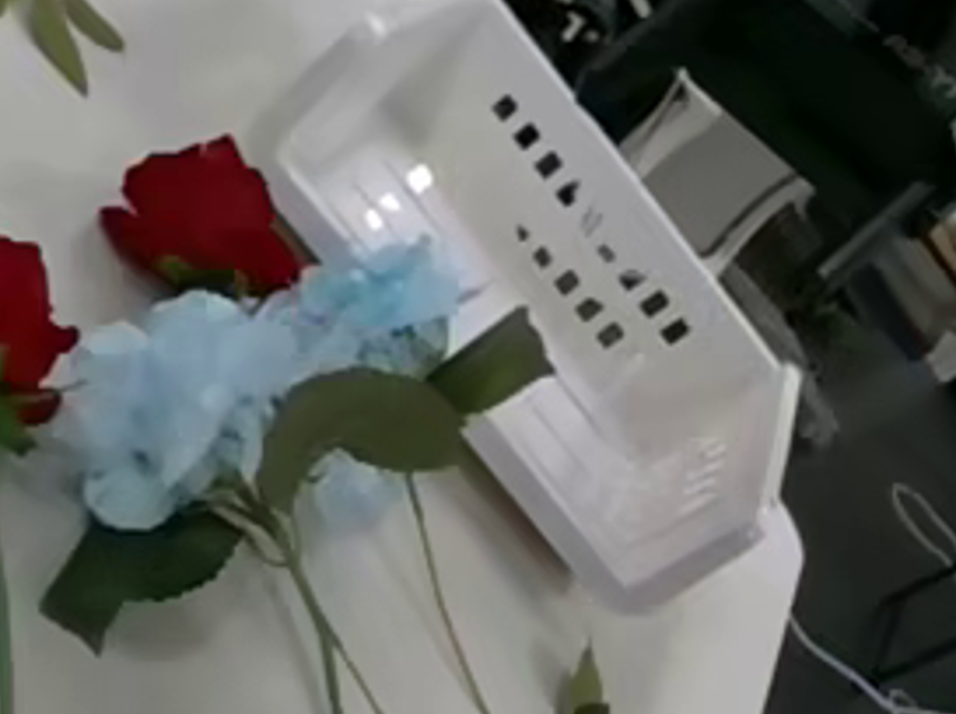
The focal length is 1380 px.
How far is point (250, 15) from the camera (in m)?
0.916
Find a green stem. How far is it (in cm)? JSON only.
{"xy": [418, 512], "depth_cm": 74.6}
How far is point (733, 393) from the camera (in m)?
0.980
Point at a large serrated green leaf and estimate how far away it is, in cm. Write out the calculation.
Location: (379, 418)
Opposite edges: (264, 455), (449, 403)
Apparent size = sqrt((449 - 264)^2 + (455 - 403)^2) = 192 px
True size: about 7.0 cm
Distance from the camera = focal length * true size / apparent size = 1380 * 7.0 / 192 = 50.3 cm
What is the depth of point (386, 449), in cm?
51.1
